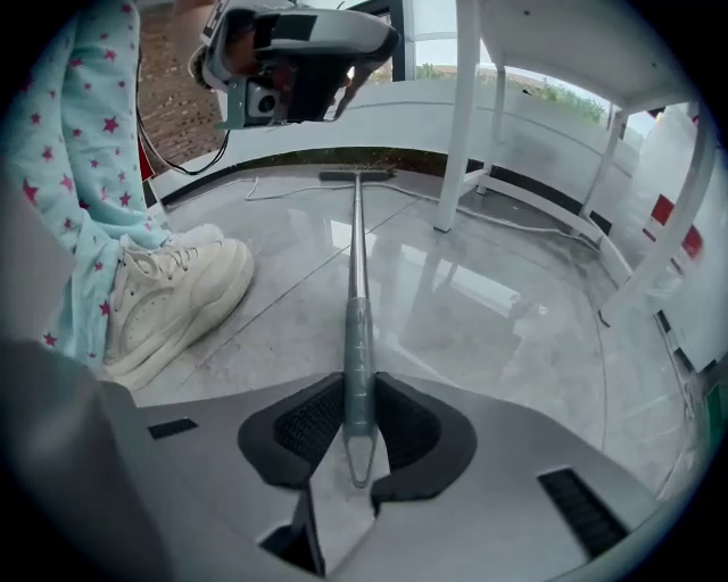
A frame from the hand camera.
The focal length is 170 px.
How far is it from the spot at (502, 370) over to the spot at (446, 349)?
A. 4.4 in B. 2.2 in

B

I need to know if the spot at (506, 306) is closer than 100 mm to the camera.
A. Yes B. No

B

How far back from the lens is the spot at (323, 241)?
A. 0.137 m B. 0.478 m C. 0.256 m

C

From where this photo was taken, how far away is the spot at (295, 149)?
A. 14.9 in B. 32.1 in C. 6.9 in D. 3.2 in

B

